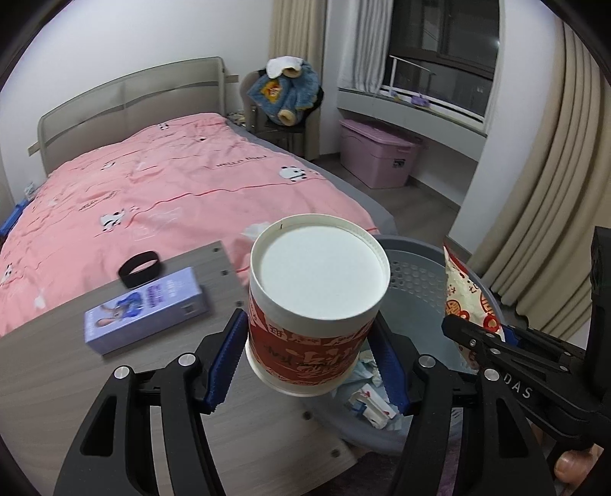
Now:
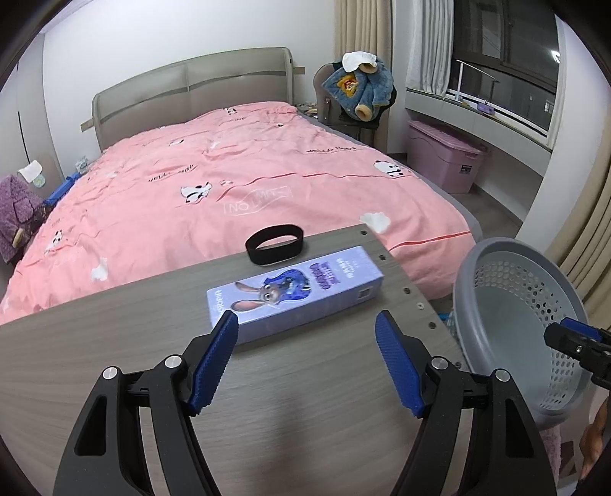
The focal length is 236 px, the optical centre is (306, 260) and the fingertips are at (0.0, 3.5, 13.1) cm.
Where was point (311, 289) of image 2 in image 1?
[143, 308]
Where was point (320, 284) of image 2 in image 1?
[149, 304]
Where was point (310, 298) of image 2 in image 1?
[140, 315]
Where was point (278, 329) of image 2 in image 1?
[128, 340]
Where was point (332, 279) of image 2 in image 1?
[159, 298]
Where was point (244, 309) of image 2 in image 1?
[102, 325]
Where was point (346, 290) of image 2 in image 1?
[166, 308]
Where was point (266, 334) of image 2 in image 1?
[122, 344]
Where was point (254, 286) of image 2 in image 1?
[110, 307]
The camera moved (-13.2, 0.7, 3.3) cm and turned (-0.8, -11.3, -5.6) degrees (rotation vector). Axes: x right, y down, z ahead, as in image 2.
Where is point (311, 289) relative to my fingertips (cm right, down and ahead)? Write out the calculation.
In image 1: (143, 308)
Lens distortion: too large to triangulate
Depth ≈ 19.1 cm
Right of the camera = (x − centre x) × depth / focal length = (311 − 306) × 19.1 / 236 = 0.4 cm
Down from the camera = (y − centre y) × depth / focal length = (289 − 260) × 19.1 / 236 = 2.3 cm
Offset = (right, down, depth) − fingertips = (0.4, 2.3, 19.1) − (0.0, 3.5, 13.1) = (0.4, -1.2, 6.0) cm
Between the fingers? no
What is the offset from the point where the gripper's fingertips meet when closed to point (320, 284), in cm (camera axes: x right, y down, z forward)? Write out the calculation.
In image 1: (149, 304)
Lens distortion: too large to triangulate
Depth ≈ 19.4 cm
Right of the camera = (x − centre x) × depth / focal length = (320 − 306) × 19.4 / 236 = 1.2 cm
Down from the camera = (y − centre y) × depth / focal length = (284 − 260) × 19.4 / 236 = 2.0 cm
Offset = (right, down, depth) − fingertips = (1.2, 2.0, 19.4) − (0.0, 3.5, 13.1) = (1.2, -1.5, 6.3) cm
Between the fingers? no
